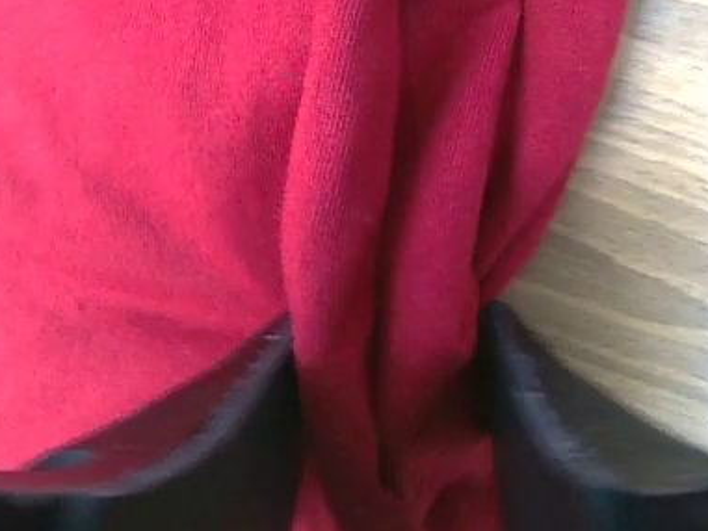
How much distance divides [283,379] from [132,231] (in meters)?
0.06

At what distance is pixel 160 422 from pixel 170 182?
0.07 metres

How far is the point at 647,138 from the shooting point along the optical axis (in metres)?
0.13

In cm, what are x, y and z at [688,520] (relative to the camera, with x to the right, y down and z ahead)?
(1.8, 1.4, 3.9)

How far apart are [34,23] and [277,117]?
60 millimetres

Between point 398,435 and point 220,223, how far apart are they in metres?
0.05

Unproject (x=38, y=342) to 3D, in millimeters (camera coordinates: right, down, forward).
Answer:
(-73, 18, 178)

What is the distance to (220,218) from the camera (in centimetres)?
14.8

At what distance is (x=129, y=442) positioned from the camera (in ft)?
0.27

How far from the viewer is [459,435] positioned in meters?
0.14

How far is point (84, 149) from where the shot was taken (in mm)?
159

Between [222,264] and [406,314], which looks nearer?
[406,314]

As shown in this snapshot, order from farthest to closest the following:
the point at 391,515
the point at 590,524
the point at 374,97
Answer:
1. the point at 391,515
2. the point at 374,97
3. the point at 590,524

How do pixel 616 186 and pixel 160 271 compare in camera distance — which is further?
pixel 160 271

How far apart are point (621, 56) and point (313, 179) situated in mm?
58

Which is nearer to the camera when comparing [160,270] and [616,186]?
[616,186]

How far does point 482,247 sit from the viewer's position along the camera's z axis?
134 millimetres

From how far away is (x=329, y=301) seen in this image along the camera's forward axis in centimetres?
12.5

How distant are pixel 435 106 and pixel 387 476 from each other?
0.07 metres

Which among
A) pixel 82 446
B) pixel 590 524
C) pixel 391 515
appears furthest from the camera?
pixel 391 515

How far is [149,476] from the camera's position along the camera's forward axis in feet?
0.23

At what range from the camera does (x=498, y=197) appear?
0.13 m

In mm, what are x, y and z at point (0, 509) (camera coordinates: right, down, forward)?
(-21, 14, 46)
